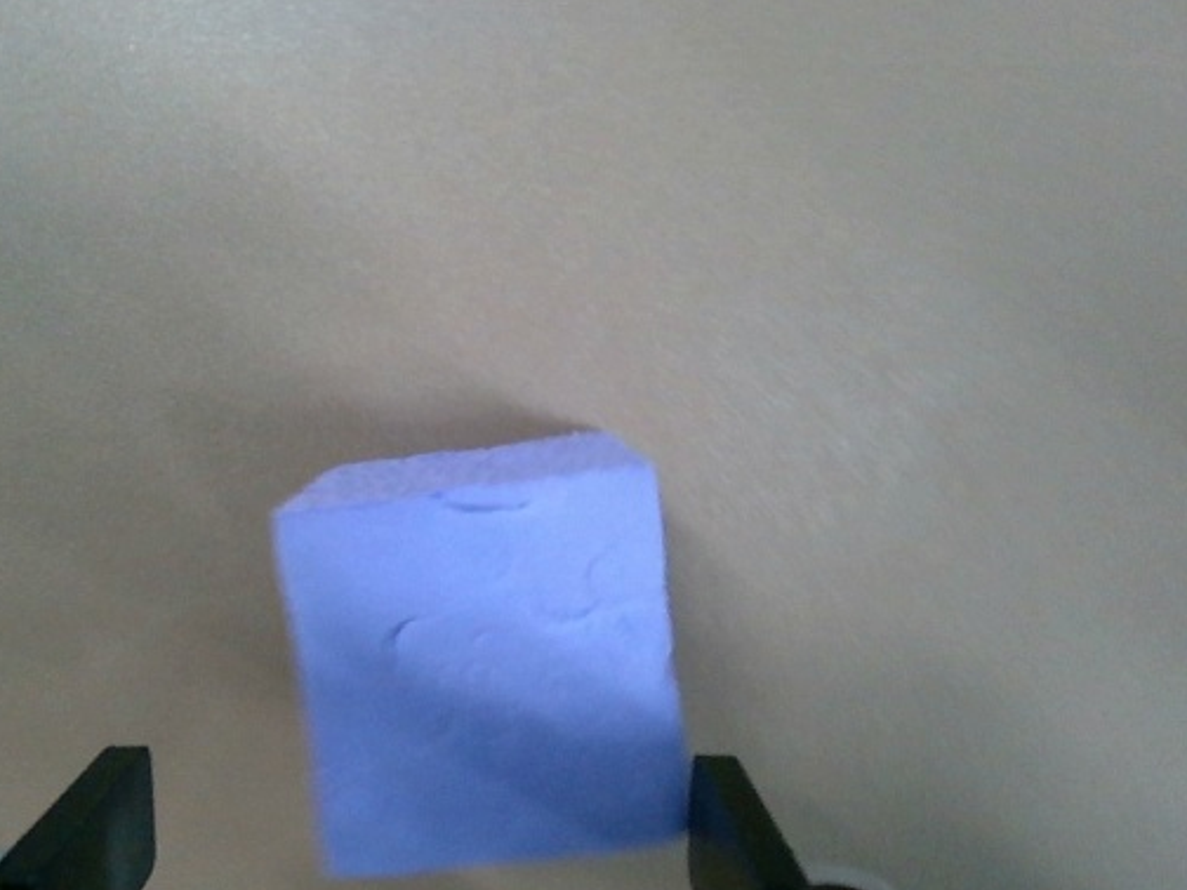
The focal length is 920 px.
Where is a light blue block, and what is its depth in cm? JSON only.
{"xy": [476, 596], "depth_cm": 13.1}
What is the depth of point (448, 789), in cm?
13.4
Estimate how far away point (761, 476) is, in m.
0.190
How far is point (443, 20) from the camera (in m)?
0.180
